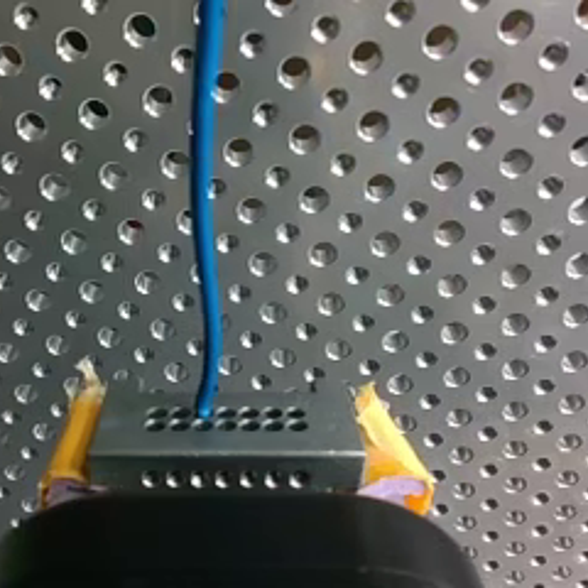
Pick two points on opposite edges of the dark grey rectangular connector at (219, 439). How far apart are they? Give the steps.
Physical size ≈ 4.0 cm
Edges: (96, 438), (361, 441)
Apparent size = √((361 − 96)² + (441 − 438)²) = 265 px
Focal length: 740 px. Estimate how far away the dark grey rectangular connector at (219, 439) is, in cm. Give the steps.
Distance from the camera = focal length × physical size ÷ apparent size = 740 × 4.0 ÷ 265 = 11.2 cm
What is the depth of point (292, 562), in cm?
7.4
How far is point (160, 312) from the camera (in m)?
0.260
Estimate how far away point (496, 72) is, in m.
0.208
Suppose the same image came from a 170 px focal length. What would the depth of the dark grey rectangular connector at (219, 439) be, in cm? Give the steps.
Distance from the camera = focal length × physical size ÷ apparent size = 170 × 4.0 ÷ 265 = 2.6 cm
